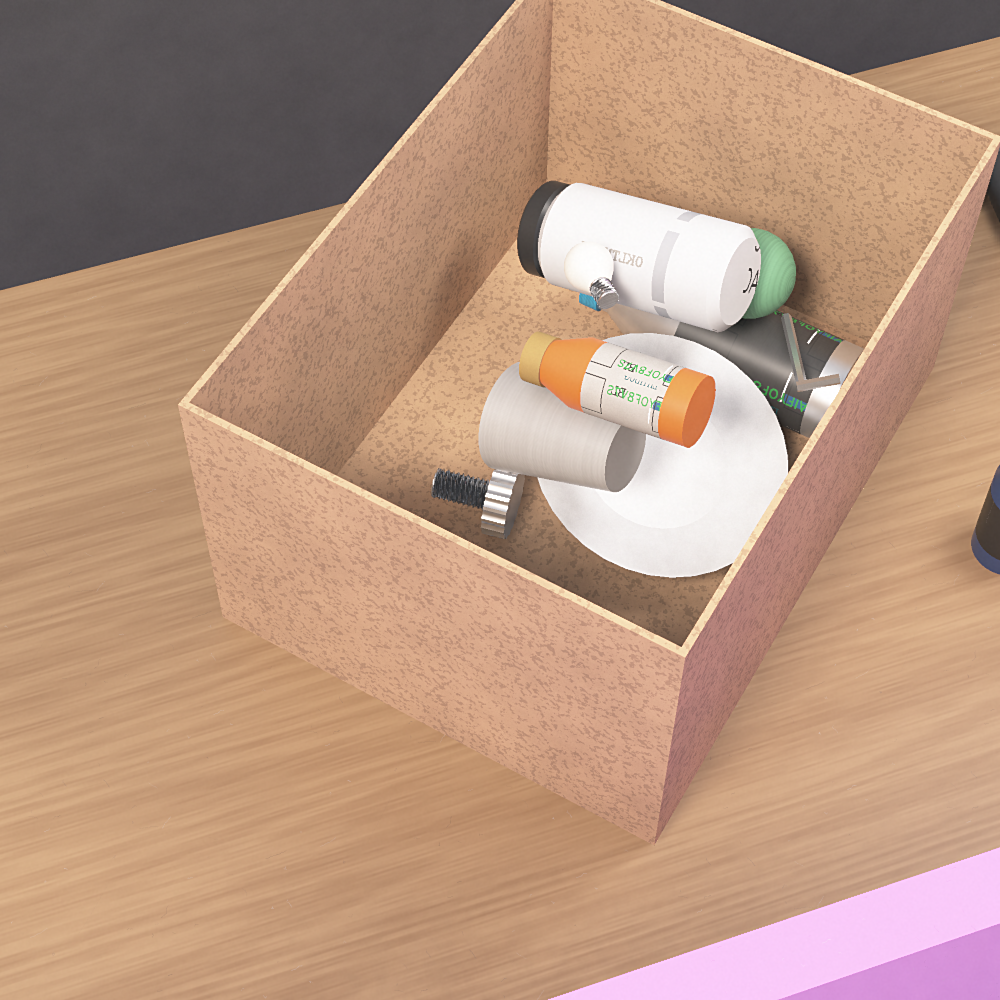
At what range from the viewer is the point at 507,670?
3.613 feet

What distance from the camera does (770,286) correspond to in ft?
4.13

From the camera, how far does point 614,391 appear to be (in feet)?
3.72

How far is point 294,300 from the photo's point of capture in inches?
44.66

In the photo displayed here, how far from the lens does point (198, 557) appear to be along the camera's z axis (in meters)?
1.28

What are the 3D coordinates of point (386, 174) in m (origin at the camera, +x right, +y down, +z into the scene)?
(-0.065, -0.187, 1.172)

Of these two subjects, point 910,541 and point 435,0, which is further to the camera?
point 435,0

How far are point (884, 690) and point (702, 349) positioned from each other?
243 millimetres

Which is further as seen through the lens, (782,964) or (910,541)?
(910,541)

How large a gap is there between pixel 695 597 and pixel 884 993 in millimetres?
692

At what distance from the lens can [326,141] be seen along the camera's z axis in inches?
68.23

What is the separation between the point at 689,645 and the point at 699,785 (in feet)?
0.73

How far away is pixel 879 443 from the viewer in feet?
4.22

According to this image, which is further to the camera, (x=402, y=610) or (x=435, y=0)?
(x=435, y=0)

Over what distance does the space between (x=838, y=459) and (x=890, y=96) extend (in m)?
0.22

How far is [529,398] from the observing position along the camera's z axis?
1184 mm

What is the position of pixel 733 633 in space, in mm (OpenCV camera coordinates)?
(125, 71, 1091)

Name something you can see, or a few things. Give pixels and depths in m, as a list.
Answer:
- bolt [484, 496]: 1.265 m
- bulb [592, 272]: 1.203 m
